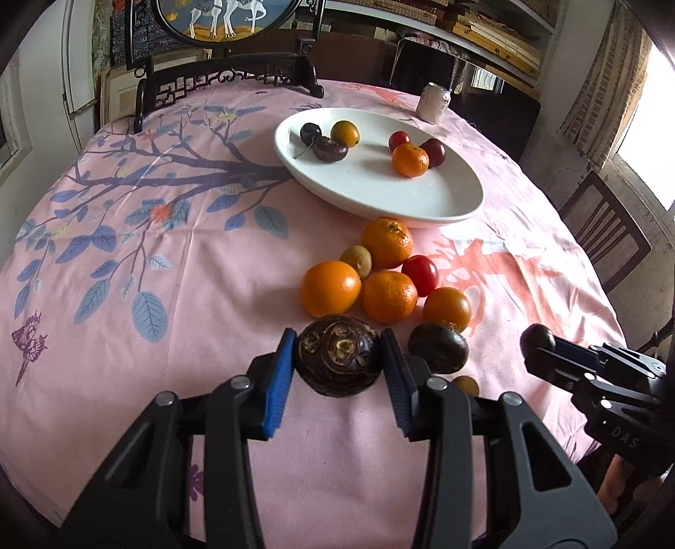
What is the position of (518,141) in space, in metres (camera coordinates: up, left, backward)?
(0.777, -1.109, -1.165)

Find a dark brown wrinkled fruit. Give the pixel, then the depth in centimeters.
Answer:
[338,356], 10.5 centimeters

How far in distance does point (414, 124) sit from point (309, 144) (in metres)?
0.283

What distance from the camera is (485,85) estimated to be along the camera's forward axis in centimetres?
179.0

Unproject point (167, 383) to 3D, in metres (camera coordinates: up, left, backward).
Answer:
(-0.071, 0.105, -0.122)

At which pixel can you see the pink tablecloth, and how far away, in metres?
(127, 321), 0.136 metres

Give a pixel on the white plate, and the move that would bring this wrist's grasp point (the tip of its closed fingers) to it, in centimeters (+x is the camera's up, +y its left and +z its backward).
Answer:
(422, 202), offset (10.6, -9.3, -13.7)

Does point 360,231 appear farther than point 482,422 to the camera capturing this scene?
Yes

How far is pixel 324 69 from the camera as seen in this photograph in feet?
3.039

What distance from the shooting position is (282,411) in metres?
0.082

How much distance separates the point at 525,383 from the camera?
16.1 cm

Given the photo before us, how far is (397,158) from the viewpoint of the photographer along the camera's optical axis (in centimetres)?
28.0

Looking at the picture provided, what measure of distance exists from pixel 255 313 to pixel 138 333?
88 mm

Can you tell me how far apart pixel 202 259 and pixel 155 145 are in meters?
0.257

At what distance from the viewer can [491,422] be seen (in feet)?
0.205

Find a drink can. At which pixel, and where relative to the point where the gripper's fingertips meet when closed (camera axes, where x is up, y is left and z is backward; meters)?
[435,102], offset (0.393, -0.211, -0.319)

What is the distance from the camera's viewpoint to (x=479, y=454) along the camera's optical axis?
126mm

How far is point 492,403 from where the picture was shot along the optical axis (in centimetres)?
6.9

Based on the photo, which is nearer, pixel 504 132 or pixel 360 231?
pixel 360 231

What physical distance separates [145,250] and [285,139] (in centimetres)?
19.1

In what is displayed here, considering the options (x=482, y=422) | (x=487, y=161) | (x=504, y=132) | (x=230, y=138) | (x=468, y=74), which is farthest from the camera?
(x=468, y=74)

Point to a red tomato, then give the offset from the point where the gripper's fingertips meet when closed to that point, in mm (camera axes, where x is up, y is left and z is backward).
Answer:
[420,275], offset (29, -61, -53)
